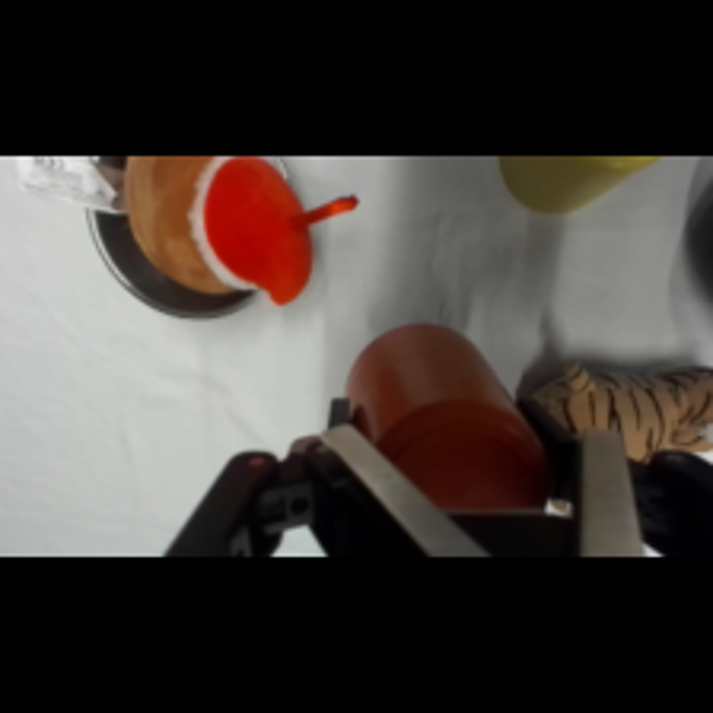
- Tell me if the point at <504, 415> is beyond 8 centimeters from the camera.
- yep
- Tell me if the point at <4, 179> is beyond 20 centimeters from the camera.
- yep
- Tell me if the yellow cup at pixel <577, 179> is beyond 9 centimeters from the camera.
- yep
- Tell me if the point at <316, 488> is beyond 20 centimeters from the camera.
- nope
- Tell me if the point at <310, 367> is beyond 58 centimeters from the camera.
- nope
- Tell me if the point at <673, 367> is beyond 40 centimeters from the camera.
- nope
